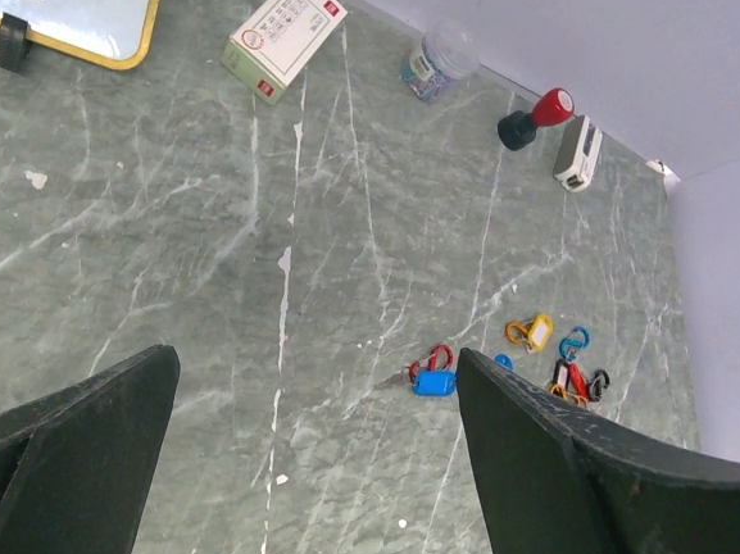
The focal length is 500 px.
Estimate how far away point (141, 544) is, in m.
0.305
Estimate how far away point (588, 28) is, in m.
0.544
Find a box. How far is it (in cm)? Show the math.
Location: (273, 45)
Edge pixels: (255, 13), (310, 57)
Size in the image = sqrt((310 - 255)**2 + (57 - 13)**2) = 70 px
Physical size ~ 5.3 cm
Depth = focal length * physical size / size in the image = 500 * 5.3 / 70 = 37.9 cm
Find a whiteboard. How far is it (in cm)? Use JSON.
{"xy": [96, 25], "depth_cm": 32.4}
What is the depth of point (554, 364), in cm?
53.2
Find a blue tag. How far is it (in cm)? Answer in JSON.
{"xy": [432, 384], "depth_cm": 43.4}
